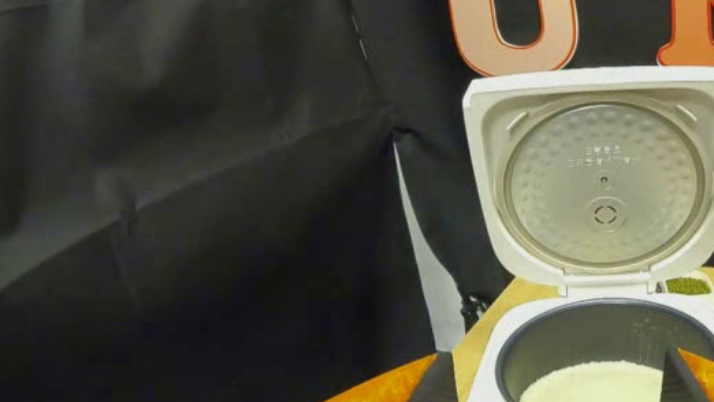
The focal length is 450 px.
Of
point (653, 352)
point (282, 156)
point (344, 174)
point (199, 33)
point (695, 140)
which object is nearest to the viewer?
point (695, 140)

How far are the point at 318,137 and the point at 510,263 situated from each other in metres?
0.571

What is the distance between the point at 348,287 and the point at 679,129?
2.612 feet

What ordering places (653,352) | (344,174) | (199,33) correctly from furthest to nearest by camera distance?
(344,174)
(199,33)
(653,352)

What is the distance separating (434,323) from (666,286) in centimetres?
79.5

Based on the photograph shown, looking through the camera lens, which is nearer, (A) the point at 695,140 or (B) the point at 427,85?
(A) the point at 695,140

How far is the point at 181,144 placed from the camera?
69.4 centimetres

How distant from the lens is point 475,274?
111.1 cm

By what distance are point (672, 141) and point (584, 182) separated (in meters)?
0.093

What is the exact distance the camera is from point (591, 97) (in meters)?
0.304

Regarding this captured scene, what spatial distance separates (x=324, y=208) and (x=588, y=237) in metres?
0.604

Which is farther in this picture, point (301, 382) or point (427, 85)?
point (427, 85)

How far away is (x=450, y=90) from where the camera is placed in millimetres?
948

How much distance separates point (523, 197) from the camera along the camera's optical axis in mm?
393

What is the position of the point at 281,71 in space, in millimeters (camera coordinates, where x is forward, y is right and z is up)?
(838, -169, 278)

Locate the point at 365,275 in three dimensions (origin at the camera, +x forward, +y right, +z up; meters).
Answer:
(1.010, 0.014, -0.192)

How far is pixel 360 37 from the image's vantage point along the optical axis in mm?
1004

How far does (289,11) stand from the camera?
85.0 centimetres

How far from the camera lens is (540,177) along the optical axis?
0.374 metres

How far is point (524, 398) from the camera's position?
1.254ft

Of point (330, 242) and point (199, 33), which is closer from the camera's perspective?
point (199, 33)

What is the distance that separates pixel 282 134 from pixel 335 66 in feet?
0.765

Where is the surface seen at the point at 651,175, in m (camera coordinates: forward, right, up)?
(0.317, 0.254, 0.025)
